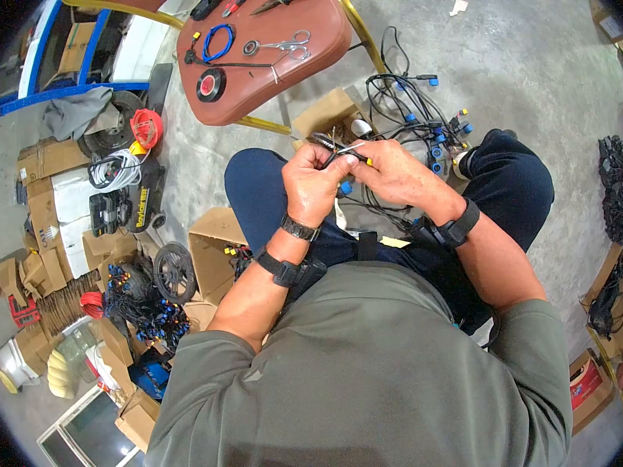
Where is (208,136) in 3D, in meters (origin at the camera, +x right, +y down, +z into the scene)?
(-0.485, -0.455, 0.986)

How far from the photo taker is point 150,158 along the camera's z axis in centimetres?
105.0

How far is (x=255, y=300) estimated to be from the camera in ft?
1.063

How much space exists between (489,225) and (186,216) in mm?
1375

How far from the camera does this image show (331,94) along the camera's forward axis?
0.611 m

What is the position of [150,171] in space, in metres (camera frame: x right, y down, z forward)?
(-0.888, -0.344, 1.069)

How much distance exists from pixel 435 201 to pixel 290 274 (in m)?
0.218

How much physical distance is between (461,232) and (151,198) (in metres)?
1.497

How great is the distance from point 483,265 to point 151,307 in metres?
1.675

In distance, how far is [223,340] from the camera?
0.283 meters

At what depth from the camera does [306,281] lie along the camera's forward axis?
368 millimetres

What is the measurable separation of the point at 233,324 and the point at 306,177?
0.748 ft

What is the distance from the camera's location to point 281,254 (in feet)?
1.074

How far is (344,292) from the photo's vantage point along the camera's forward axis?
0.981 ft

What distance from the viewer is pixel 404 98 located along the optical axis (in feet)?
2.103

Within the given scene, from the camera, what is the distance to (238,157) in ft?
1.325

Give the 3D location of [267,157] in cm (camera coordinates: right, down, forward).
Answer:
(-7.9, -13.5, 40.8)

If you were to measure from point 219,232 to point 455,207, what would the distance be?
28.15 inches
